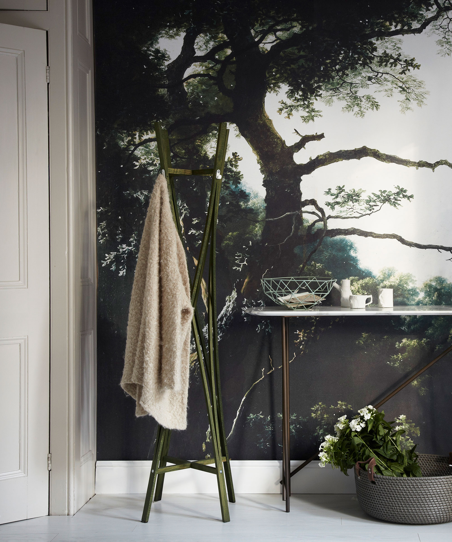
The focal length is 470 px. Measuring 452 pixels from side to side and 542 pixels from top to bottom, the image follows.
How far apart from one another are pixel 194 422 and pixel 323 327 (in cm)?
81

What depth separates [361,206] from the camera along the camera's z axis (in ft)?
7.68

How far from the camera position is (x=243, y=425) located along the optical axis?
2.33m

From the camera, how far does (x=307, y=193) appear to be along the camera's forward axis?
235 centimetres

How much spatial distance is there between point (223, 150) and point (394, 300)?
1.13 meters

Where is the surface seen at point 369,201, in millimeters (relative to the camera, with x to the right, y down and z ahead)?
(722, -351, 2336)

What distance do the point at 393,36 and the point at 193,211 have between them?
132 centimetres

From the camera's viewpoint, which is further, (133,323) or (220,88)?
(220,88)

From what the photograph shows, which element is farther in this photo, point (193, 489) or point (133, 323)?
point (193, 489)

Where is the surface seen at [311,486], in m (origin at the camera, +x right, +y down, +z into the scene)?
(0.42, 1.06, 2.28)

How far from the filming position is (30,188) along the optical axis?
6.73 ft

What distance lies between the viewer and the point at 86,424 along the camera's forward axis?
224 cm

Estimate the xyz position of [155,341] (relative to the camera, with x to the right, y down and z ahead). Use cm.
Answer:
(-27, 27, 181)

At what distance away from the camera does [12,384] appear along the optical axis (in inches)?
78.5

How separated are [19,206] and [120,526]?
1433mm

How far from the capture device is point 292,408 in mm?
2328

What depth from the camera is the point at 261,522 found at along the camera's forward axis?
6.49 ft

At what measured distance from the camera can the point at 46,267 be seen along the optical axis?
2.07 m

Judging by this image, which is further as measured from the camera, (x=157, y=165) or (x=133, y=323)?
(x=157, y=165)

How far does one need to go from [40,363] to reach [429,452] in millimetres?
1899

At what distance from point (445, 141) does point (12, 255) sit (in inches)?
83.3
